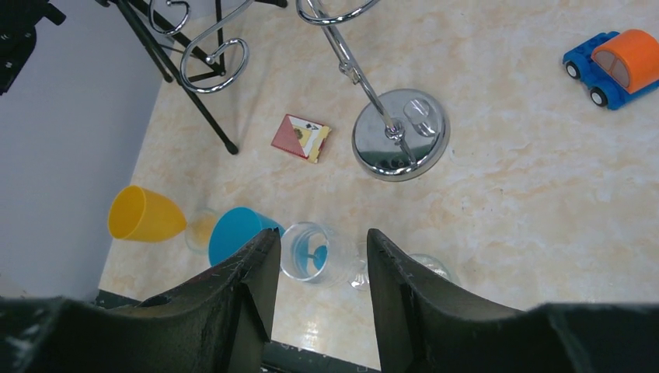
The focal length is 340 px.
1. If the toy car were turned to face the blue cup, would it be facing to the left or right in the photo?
left
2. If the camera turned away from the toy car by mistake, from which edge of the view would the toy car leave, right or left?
right
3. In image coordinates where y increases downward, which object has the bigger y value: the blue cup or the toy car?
the blue cup
